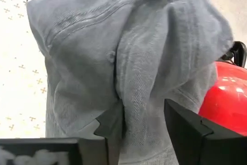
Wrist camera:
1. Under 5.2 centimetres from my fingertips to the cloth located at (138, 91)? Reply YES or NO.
YES
